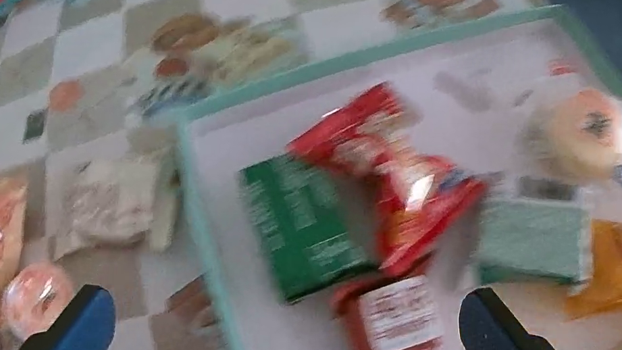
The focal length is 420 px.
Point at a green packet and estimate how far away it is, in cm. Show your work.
Pixel: (293, 201)
Opposite edges: (278, 156), (330, 285)
Span in the image = sqrt((330 - 278)^2 + (285 - 156)^2) = 139 px
True span: about 7.0 cm
Distance from the camera = focal length * true span / span in the image = 420 * 7.0 / 139 = 21.2 cm
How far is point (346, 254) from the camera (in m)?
0.19
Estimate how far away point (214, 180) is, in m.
0.24
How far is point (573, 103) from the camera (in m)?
0.19
